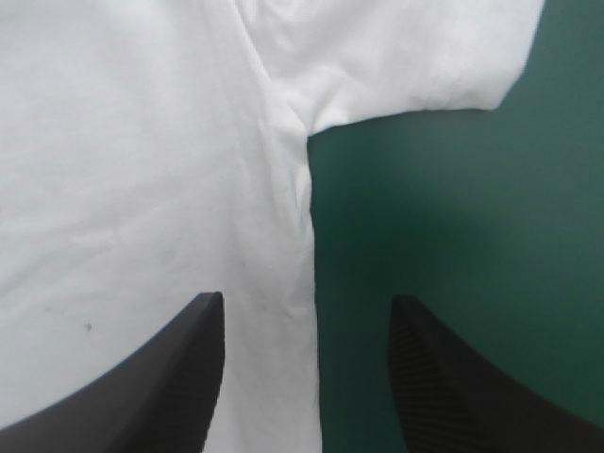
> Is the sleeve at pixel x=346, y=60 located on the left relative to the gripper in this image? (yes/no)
No
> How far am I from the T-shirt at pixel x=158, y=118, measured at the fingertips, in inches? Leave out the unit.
3.4
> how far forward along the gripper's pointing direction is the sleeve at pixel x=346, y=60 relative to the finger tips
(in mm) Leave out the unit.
51
